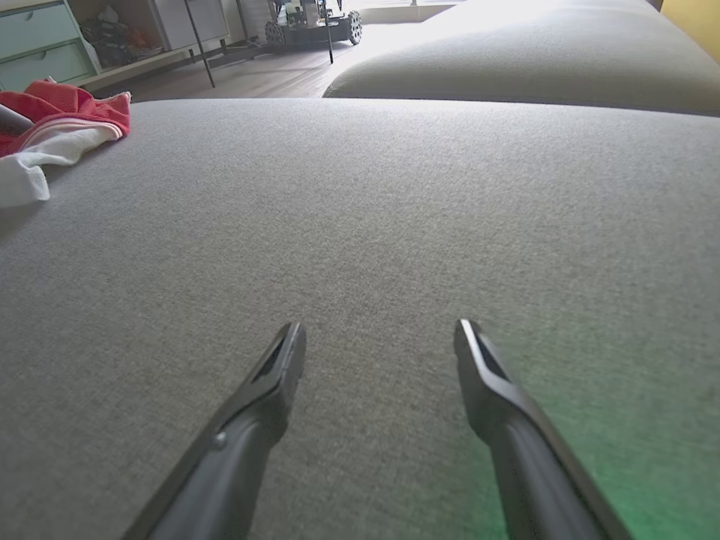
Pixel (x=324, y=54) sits 97 inches from the camera.
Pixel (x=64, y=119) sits 11 inches from the camera.
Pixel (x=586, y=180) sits 5 inches from the camera.
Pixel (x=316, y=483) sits 3 inches from the camera.
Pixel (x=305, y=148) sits 8 inches from the camera.
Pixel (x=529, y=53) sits 20 inches from the camera.
